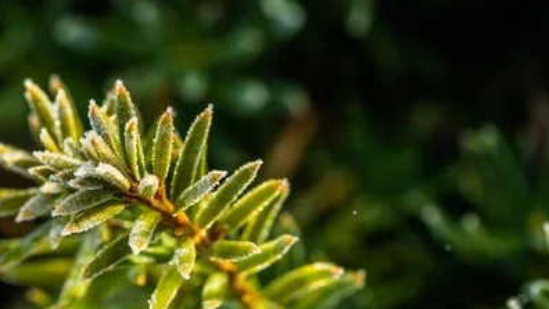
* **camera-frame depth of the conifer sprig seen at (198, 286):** 21 cm
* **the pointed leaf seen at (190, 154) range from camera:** 20 cm
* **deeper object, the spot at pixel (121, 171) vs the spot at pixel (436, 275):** the spot at pixel (436, 275)
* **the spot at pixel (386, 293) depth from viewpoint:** 27 cm
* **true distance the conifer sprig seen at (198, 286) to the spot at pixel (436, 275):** 8 cm
